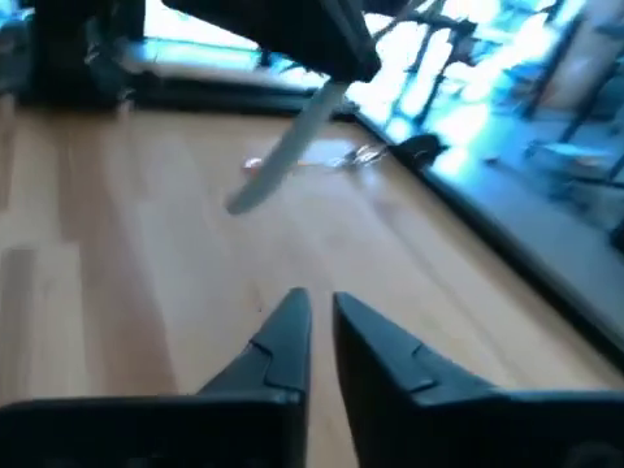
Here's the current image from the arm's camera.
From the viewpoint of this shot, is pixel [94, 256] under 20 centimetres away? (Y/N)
N
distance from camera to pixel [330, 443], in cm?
22.4 centimetres
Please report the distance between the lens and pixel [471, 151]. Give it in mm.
3248 millimetres
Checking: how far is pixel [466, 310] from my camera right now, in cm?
34.5 centimetres
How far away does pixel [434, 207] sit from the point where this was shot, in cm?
47.2 centimetres
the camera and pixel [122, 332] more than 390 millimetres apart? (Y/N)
N
